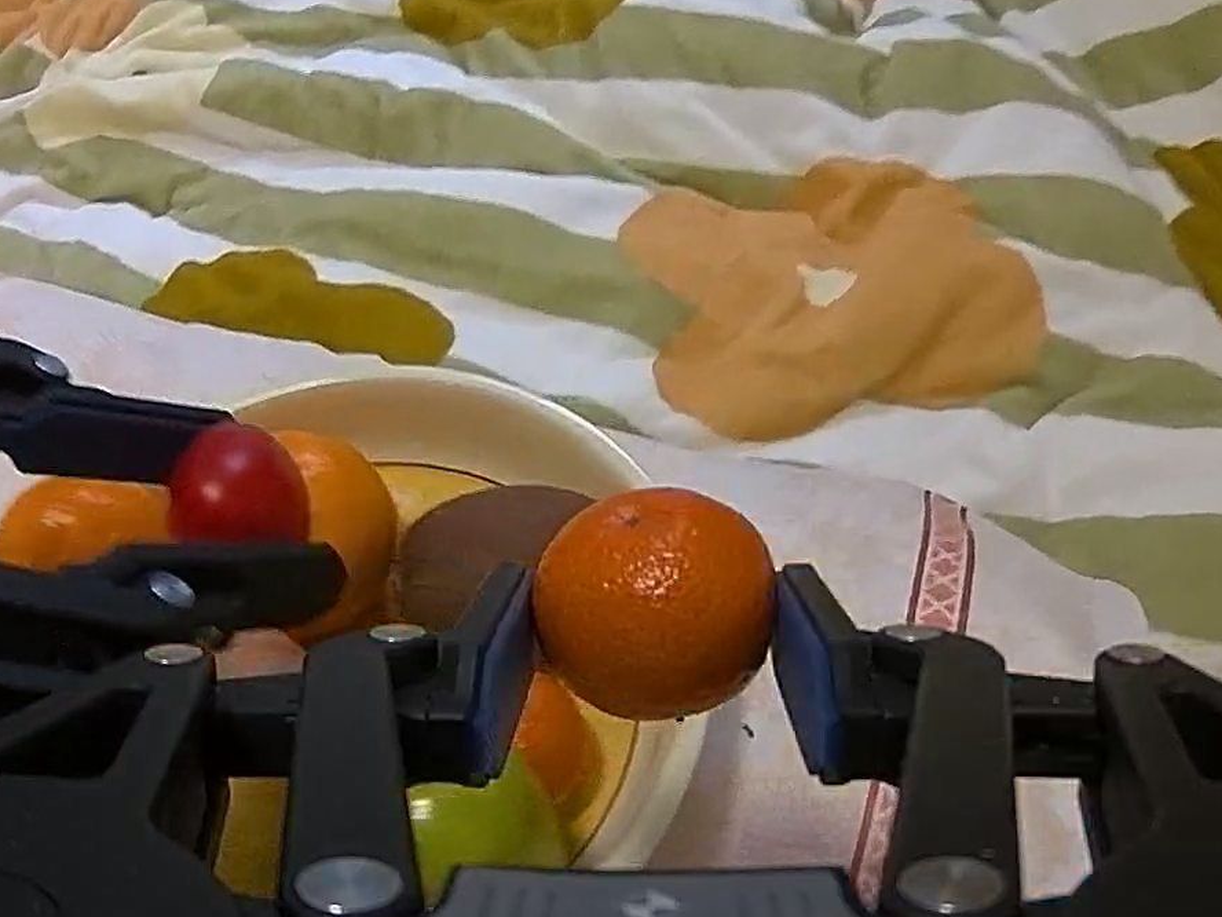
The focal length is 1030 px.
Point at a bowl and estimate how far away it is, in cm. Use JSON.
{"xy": [435, 433], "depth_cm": 31.6}
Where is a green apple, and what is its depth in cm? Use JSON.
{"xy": [496, 824], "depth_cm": 18.1}
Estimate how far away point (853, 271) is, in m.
0.647
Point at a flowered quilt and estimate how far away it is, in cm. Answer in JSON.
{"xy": [985, 203], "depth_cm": 66.6}
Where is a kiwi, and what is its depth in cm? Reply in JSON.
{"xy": [504, 526], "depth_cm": 26.6}
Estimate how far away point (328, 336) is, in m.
0.641
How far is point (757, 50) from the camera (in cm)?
76.6
